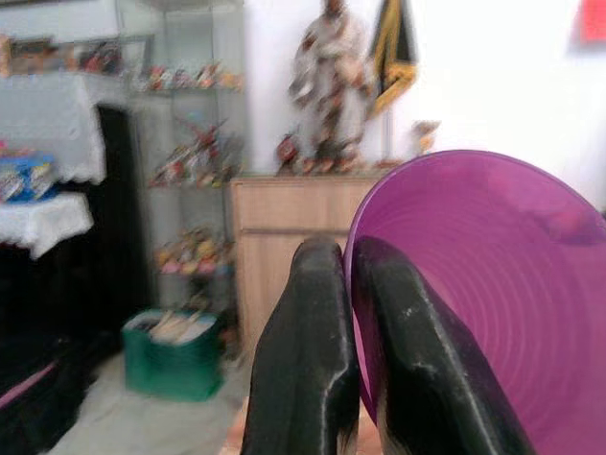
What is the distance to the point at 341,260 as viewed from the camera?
0.085 m

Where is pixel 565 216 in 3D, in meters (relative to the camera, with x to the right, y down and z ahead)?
(0.075, -0.003, 0.110)

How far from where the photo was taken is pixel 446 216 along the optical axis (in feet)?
0.439

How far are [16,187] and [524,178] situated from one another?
1.640 m

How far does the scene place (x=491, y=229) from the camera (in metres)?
0.132

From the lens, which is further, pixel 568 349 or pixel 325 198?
pixel 325 198

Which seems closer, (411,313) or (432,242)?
(411,313)

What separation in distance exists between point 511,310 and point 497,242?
2.5cm

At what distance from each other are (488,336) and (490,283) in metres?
0.019

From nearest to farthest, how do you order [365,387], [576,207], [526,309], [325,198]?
[365,387]
[576,207]
[526,309]
[325,198]

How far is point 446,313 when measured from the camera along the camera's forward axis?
6.6cm

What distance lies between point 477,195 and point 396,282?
6.7 cm

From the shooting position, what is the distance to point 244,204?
116.9 cm

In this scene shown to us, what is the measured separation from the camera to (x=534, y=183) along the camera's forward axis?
0.349 feet

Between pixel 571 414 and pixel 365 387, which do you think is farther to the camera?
pixel 571 414

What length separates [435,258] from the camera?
0.148 m

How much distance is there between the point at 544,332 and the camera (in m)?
0.125

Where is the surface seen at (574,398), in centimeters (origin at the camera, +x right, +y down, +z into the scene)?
(7.7, 4.9, 11.0)

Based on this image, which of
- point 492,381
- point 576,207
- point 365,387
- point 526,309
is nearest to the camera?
point 492,381

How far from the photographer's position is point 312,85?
4.265 feet

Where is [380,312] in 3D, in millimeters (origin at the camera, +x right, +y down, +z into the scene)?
(14, 15, 68)
